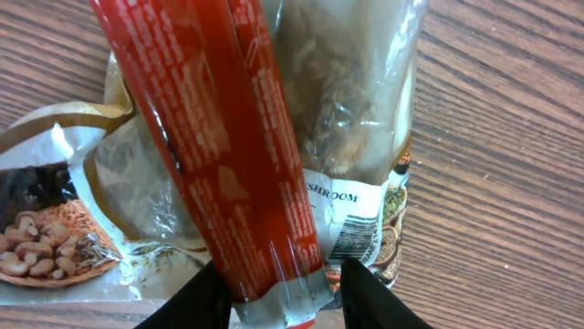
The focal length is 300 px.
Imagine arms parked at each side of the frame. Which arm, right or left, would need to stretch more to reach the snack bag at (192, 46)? Right
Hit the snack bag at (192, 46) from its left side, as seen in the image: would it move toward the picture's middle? Yes
